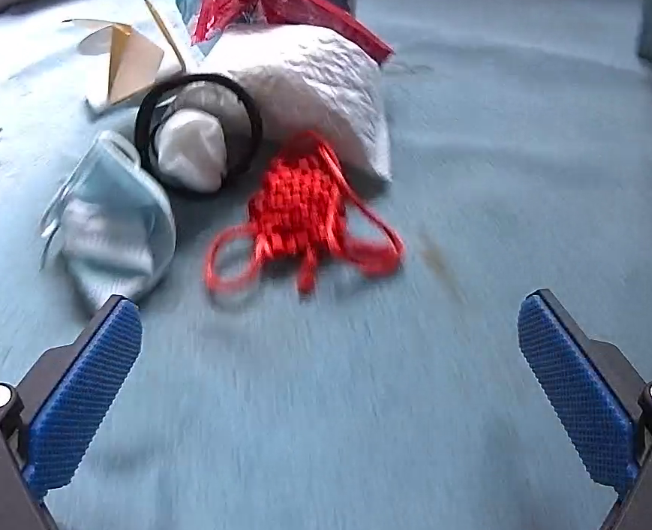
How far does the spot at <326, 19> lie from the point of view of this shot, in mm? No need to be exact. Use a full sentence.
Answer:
Looking through the camera, the spot at <326, 19> is about 189 millimetres away.
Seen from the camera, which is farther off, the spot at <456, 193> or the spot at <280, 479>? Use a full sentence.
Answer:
When the spot at <456, 193> and the spot at <280, 479> are compared by camera distance, the farther is the spot at <456, 193>.
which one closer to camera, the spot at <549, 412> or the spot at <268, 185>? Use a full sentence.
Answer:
Of the spot at <549, 412> and the spot at <268, 185>, the one in front from the camera's view is the spot at <549, 412>.
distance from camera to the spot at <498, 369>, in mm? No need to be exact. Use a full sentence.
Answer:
From the lens, the spot at <498, 369> is about 131 millimetres away.
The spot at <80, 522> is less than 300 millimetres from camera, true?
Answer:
Yep.
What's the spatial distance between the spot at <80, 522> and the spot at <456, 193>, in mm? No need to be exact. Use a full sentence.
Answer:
As the crow flies, the spot at <80, 522> to the spot at <456, 193> is 178 millimetres.
